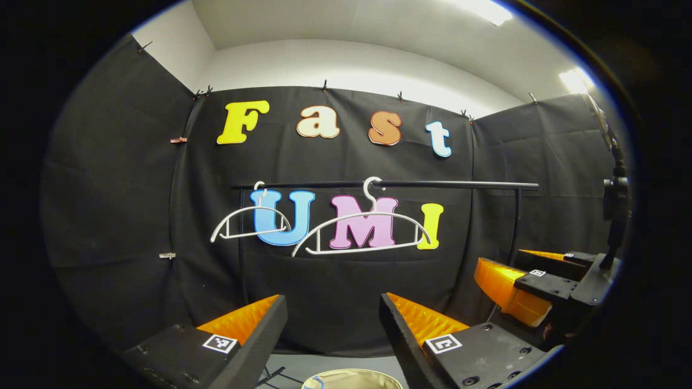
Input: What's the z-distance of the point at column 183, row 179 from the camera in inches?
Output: Approx. 33.1 inches.
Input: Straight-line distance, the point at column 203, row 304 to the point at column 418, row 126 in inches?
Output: Approx. 68.4 inches.
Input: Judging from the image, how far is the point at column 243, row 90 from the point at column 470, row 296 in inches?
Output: Approx. 76.4 inches.
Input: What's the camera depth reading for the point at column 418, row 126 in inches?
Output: Approx. 38.6 inches.
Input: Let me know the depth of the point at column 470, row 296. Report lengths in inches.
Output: Approx. 32.6 inches.
